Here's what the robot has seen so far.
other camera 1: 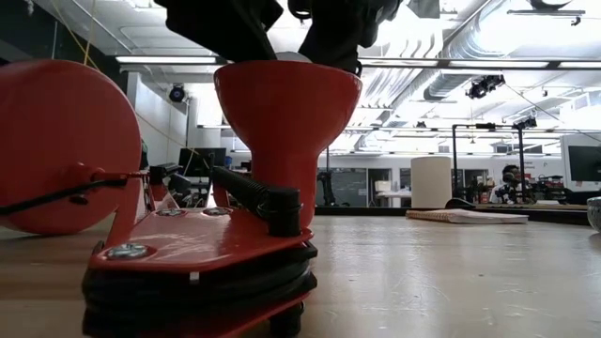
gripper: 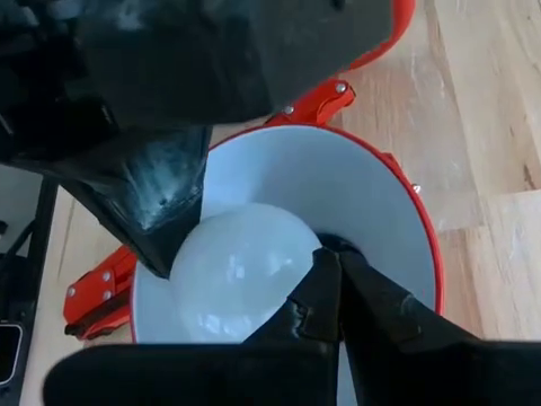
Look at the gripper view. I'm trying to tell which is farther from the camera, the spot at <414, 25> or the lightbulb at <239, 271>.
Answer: The spot at <414, 25>
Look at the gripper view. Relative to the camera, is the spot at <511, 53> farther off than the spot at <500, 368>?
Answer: Yep
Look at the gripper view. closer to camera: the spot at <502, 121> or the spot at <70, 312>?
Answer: The spot at <502, 121>
